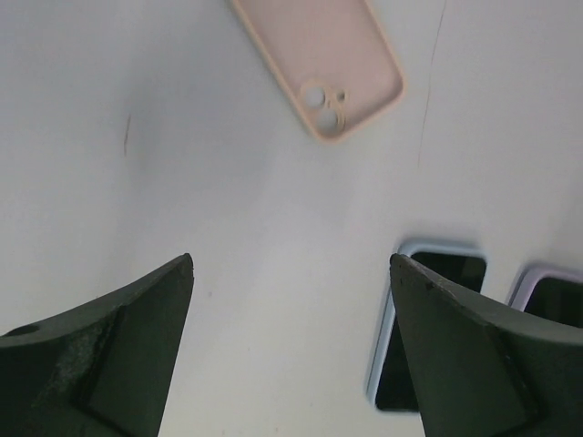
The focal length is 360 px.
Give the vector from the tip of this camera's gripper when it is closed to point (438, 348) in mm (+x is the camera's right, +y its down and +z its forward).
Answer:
(42, 18, -50)

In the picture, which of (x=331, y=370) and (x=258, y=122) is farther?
(x=331, y=370)

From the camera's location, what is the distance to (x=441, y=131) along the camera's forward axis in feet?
0.862

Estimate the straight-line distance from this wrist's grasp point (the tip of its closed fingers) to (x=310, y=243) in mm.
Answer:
118

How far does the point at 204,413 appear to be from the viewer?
0.285m

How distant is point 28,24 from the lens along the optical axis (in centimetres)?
21.0

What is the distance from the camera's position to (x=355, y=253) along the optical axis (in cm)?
27.4

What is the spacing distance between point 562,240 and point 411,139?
6.55 inches

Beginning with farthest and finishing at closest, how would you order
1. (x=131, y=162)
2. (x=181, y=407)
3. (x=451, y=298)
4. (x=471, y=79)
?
(x=181, y=407) → (x=471, y=79) → (x=131, y=162) → (x=451, y=298)

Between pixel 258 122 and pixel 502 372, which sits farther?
pixel 258 122

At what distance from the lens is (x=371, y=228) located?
0.890 ft

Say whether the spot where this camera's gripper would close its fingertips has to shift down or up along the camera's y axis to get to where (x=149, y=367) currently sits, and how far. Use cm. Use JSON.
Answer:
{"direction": "down", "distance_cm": 2.6}

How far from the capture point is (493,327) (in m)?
0.074

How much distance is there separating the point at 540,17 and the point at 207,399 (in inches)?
15.04

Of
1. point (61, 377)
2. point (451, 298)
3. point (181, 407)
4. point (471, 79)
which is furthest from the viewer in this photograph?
point (181, 407)

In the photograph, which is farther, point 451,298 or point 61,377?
point 451,298

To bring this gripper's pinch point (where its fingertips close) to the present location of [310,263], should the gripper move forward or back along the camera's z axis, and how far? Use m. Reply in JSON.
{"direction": "forward", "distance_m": 0.120}

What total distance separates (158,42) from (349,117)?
5.24 inches

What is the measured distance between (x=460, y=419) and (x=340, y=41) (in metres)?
0.228

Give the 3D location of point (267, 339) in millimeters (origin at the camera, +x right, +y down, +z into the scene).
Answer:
(-21, 92, 279)

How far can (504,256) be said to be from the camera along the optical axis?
11.60 inches

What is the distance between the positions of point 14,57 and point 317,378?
30.6 centimetres

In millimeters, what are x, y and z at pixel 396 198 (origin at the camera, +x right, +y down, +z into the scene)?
(77, -17, 269)

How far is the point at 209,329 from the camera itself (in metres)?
0.269

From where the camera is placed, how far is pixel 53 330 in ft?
0.246

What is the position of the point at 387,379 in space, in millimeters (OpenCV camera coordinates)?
(76, 130, 291)

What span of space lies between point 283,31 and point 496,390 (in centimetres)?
23.1
